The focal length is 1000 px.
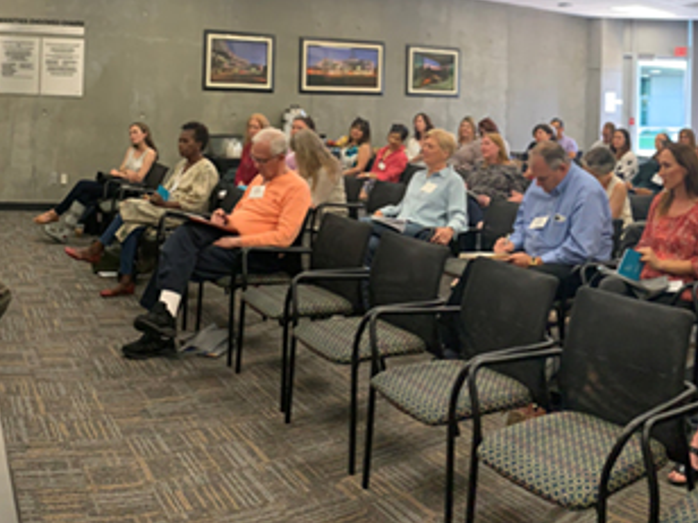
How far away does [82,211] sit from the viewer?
9604 mm

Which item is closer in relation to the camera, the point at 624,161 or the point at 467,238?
the point at 467,238

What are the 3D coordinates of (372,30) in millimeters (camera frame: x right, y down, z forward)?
(345, -3102, 13569)

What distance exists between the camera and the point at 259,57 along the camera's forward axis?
12880 mm

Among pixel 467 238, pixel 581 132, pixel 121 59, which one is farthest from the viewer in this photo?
pixel 581 132

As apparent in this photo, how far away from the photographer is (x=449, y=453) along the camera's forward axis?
2829mm

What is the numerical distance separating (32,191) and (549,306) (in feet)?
32.9

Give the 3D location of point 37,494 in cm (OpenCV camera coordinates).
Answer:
(-105, 80, 370)

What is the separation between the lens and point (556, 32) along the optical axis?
15.8 metres

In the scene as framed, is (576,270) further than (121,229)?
No

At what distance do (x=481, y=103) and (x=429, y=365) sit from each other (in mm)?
11755

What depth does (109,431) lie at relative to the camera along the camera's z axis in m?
4.36

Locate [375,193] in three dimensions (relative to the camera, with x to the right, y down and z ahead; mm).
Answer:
(192, -466, 6927)

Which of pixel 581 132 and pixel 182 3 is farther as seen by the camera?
pixel 581 132

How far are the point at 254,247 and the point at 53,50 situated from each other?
7.90m

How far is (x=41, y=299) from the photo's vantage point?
273 inches

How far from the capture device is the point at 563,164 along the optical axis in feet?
15.6

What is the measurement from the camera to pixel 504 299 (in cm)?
346

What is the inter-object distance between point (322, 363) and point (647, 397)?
276 cm

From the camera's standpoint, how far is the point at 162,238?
6750 millimetres

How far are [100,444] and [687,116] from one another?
14.8m

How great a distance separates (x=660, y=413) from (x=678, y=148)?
201 cm

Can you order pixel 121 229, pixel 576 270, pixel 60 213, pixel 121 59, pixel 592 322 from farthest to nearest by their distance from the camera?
pixel 121 59, pixel 60 213, pixel 121 229, pixel 576 270, pixel 592 322
